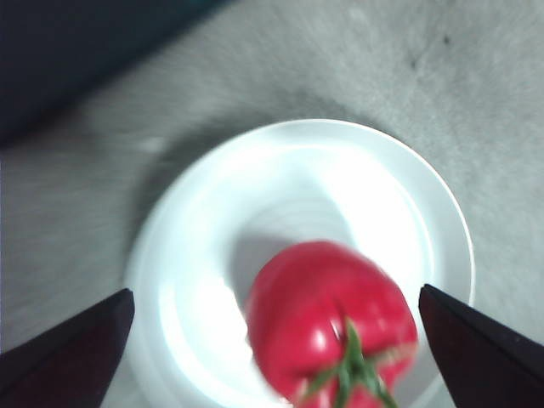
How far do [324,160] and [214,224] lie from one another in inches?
2.65

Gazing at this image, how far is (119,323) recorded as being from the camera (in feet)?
0.368

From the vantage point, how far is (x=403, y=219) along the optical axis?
222 mm

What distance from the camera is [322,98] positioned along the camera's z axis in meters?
0.207

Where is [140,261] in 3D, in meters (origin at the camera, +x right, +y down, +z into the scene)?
(-0.067, 0.028, 0.187)

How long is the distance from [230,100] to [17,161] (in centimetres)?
10.4

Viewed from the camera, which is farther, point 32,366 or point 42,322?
point 42,322

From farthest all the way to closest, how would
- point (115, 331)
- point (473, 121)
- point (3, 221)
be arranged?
point (473, 121) > point (3, 221) > point (115, 331)

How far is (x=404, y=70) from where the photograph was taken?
21.5cm

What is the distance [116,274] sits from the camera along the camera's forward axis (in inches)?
7.81

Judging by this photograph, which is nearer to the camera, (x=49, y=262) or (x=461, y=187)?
(x=49, y=262)

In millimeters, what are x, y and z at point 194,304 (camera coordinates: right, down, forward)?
(-44, 53, 204)

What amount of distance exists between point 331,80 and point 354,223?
79 mm

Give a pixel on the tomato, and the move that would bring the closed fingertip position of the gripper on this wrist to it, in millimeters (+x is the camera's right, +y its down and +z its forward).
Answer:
(331, 323), offset (19, 15, 20)

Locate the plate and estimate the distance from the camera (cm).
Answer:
(213,170), 19.0 cm

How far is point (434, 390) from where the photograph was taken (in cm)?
23.2

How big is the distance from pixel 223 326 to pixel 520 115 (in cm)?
21.6

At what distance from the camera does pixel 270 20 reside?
19.6 centimetres

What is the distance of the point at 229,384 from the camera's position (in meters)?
0.215
